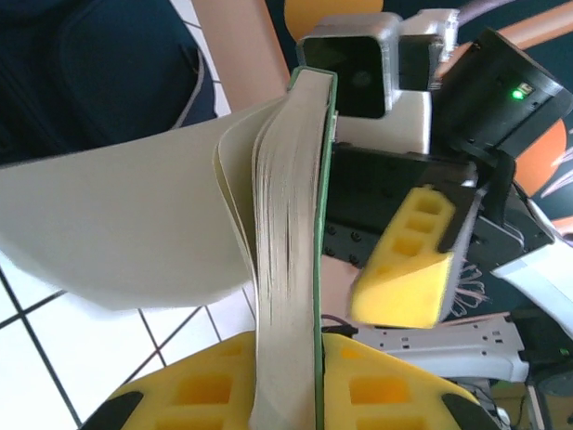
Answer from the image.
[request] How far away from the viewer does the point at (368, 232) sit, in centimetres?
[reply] 21 centimetres.
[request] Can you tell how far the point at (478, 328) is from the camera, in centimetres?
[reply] 44 centimetres.
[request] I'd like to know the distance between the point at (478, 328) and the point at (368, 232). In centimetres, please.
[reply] 32 centimetres.
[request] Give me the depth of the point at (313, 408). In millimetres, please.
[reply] 69 millimetres.
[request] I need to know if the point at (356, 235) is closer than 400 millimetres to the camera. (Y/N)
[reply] Y.
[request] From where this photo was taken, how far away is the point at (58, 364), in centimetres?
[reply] 27 centimetres.
